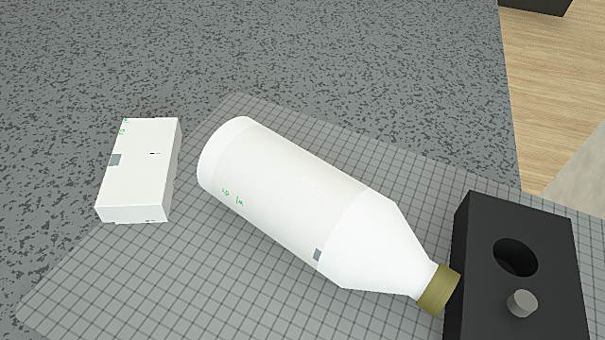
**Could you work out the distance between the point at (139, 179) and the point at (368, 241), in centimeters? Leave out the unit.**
18

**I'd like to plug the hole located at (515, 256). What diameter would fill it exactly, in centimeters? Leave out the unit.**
3

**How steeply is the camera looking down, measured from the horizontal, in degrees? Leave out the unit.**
48

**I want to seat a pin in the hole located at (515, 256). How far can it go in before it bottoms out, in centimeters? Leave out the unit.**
3

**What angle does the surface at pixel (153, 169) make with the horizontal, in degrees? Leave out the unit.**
0

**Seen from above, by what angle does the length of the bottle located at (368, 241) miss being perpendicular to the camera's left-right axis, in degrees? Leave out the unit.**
57

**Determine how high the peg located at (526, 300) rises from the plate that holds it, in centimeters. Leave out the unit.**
1

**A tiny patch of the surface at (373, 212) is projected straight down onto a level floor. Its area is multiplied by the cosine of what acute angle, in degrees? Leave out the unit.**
2

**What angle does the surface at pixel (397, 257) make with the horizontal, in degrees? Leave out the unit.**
37

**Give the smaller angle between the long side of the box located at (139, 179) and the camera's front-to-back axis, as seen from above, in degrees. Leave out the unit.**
9

